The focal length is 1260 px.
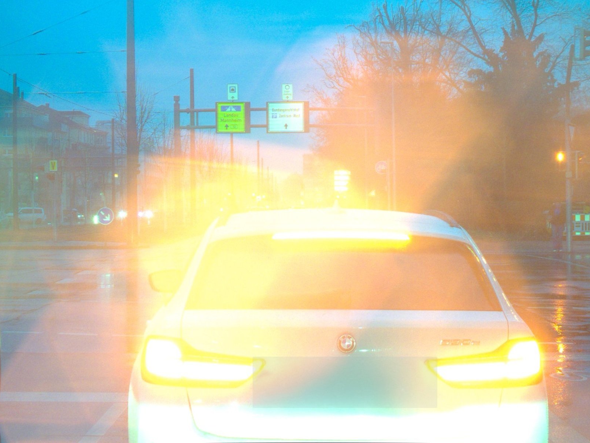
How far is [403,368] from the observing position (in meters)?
4.87

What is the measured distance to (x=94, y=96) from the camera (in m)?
44.5

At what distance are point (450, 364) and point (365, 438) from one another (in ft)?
1.41

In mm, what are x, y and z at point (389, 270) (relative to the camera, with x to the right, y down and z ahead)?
(365, 186, 4901)

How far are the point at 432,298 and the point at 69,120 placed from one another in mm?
45065

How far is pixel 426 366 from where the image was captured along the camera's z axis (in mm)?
4853

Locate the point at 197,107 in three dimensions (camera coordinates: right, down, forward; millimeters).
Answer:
(-5329, -6167, 69099)

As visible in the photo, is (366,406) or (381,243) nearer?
(366,406)

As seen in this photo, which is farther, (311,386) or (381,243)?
(381,243)

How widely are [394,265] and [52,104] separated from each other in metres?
45.2

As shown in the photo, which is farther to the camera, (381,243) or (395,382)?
(381,243)

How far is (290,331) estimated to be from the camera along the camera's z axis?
4.88 m

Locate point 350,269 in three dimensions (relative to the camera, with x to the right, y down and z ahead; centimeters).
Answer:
(22, 18, 491)

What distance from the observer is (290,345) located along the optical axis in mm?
4864

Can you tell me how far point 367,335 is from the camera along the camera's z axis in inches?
191

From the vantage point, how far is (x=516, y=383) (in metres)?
4.88

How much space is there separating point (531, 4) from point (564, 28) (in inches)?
21.2

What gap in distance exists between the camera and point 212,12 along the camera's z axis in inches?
2700

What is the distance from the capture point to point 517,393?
16.0 feet

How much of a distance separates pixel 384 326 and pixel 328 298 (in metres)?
0.24

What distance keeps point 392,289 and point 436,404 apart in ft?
1.54
